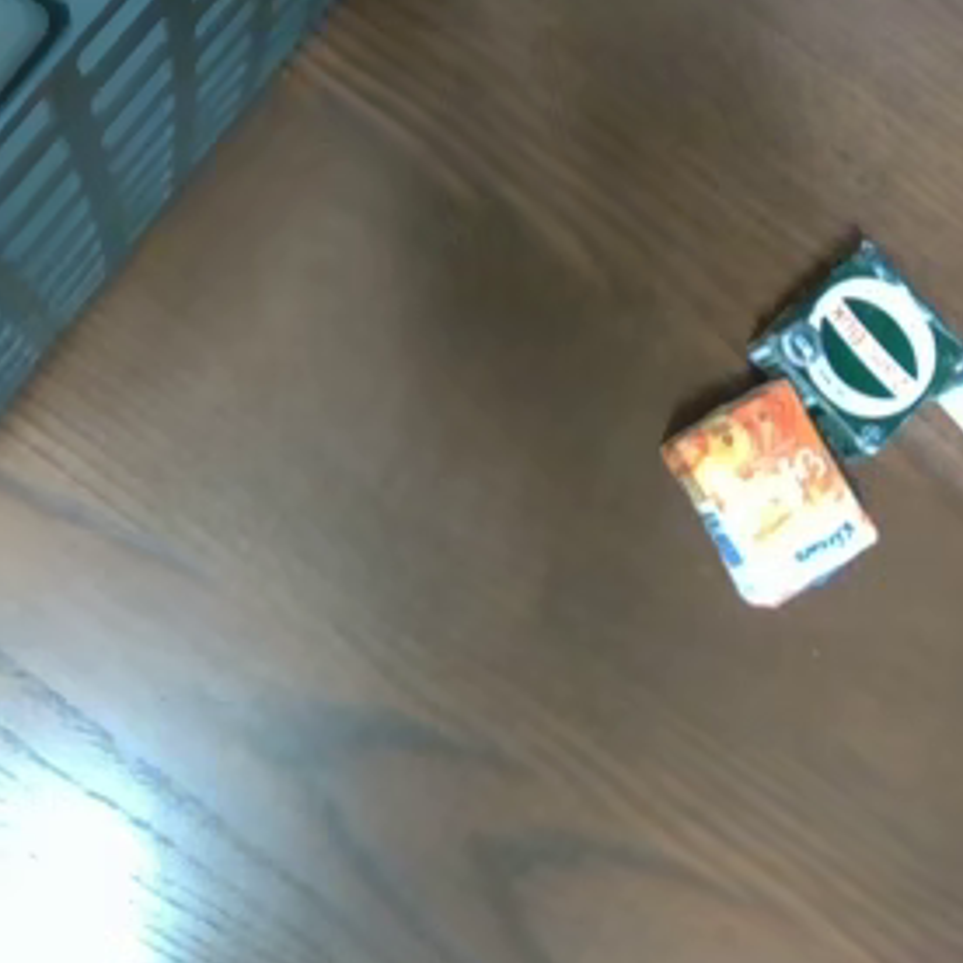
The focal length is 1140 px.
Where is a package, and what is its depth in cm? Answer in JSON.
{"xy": [755, 465], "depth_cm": 42.8}
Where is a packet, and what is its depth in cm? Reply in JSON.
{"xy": [853, 347], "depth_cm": 44.9}
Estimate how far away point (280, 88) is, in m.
0.450
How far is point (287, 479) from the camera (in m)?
0.433
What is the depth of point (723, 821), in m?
0.443
